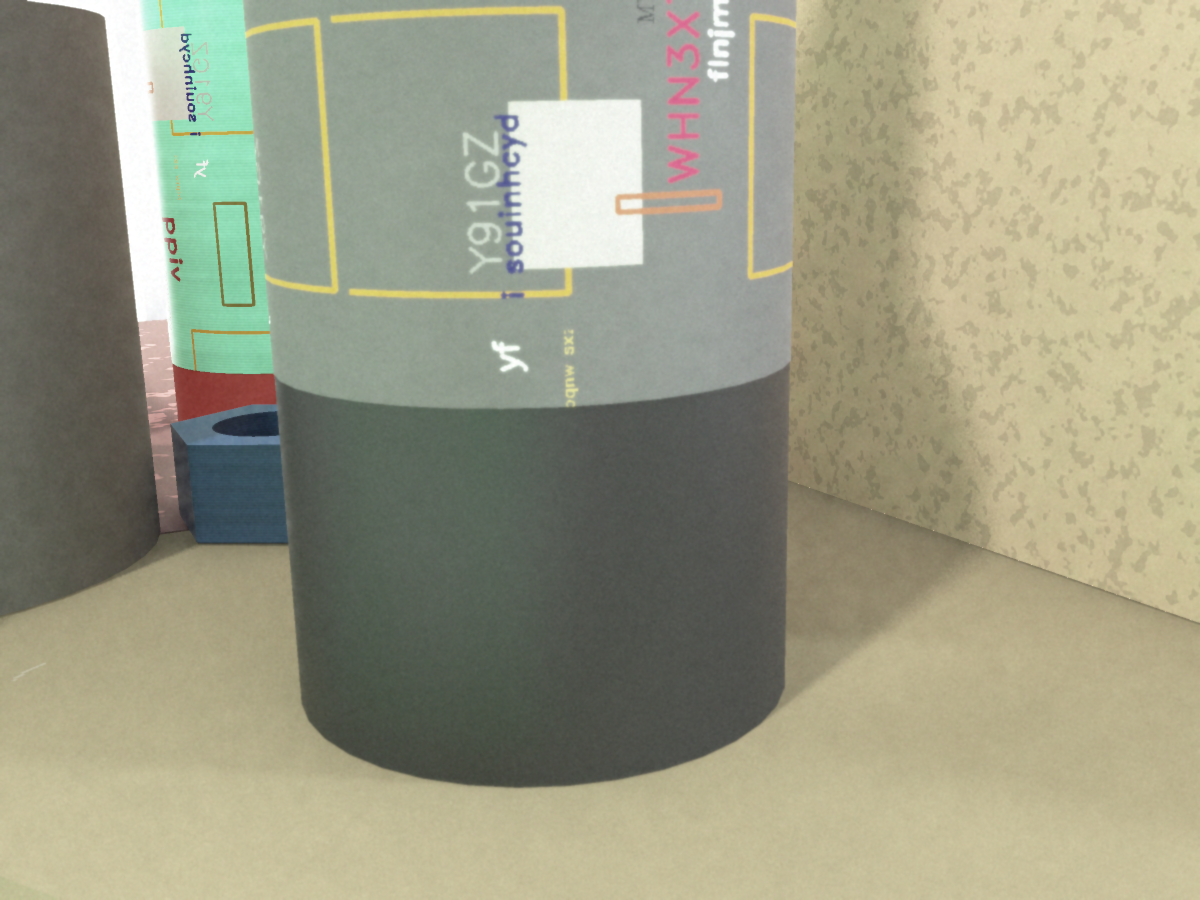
How far off is the surface at [588, 617] from whoever took this picture?
Answer: 12.8 centimeters
Out of the surface at [1050, 672] and the surface at [946, 555], which is closer in?
Answer: the surface at [1050, 672]
Report the depth value at the surface at [933, 383].
Answer: 20.8 centimeters
Please identify which of the surface at [144, 62] and the surface at [801, 279] is nearest the camera.
Answer: the surface at [801, 279]
What's the camera depth reading for the surface at [30, 667]?
Answer: 16.5 centimeters
